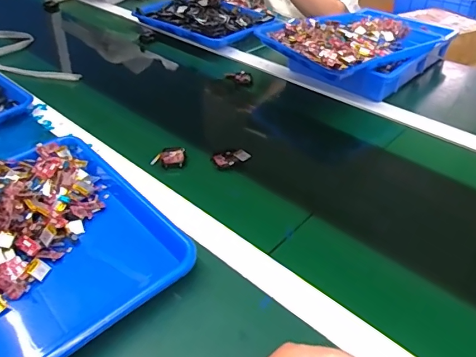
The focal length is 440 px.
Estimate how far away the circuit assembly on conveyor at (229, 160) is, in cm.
68.9
